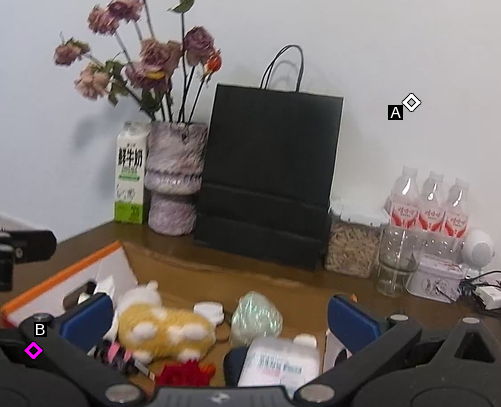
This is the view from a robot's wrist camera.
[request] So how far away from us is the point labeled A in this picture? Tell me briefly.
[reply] Roughly 617 mm.
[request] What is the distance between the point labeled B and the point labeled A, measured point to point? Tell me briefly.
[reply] That's roughly 725 mm.
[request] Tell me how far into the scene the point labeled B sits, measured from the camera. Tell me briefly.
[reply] It's roughly 65 mm from the lens.
